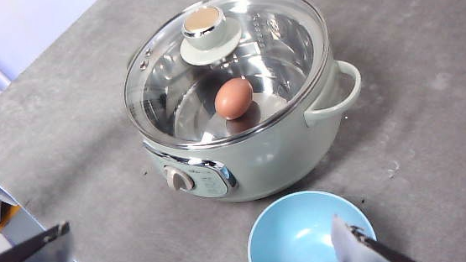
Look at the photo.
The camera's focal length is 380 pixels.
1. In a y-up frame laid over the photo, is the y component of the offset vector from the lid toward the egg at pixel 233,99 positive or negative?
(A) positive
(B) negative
B
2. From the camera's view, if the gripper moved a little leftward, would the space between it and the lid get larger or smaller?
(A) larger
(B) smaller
A
